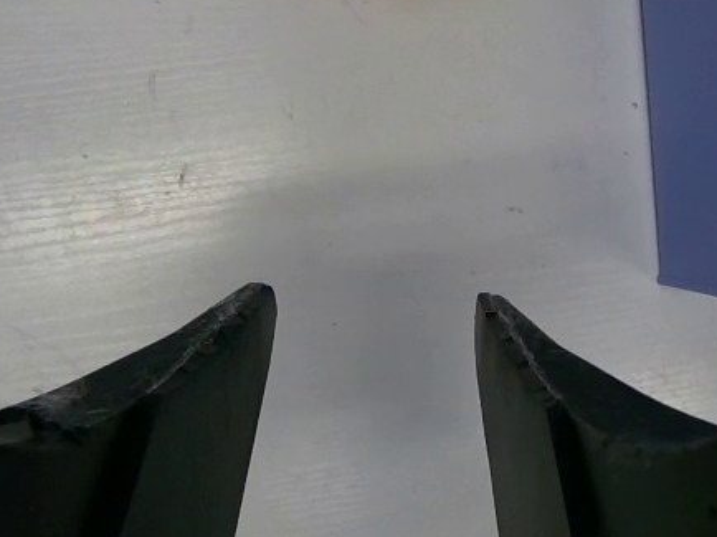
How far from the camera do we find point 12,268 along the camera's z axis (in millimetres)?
258

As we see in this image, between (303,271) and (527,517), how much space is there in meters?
0.195

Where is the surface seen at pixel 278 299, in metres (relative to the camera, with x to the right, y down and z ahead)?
(-0.033, 0.013, 0.275)

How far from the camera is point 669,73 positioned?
27.2 centimetres

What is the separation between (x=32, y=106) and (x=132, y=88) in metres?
0.038

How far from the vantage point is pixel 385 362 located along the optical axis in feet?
0.932

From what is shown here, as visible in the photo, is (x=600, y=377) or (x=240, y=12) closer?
(x=600, y=377)

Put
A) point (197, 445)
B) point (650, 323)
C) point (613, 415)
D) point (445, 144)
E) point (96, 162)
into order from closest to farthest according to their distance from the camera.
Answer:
1. point (613, 415)
2. point (197, 445)
3. point (96, 162)
4. point (445, 144)
5. point (650, 323)

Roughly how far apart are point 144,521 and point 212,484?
2.8 cm

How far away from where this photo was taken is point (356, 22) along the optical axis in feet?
0.884

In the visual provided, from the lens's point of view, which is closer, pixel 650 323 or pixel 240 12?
pixel 240 12

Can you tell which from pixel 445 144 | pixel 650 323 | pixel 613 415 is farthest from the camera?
pixel 650 323

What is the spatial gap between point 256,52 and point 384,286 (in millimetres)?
111

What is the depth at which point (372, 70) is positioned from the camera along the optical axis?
272mm

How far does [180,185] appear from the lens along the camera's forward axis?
265 mm

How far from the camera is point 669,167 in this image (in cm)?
28.2

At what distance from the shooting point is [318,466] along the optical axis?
283 mm

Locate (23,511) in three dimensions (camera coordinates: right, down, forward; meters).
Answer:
(-0.028, 0.020, 0.057)

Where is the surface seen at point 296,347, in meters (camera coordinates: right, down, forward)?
(-0.026, 0.033, 0.277)

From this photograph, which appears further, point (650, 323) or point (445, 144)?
point (650, 323)

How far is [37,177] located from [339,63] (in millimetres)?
128

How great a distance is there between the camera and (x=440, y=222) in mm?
282

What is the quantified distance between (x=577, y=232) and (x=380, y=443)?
0.130 meters
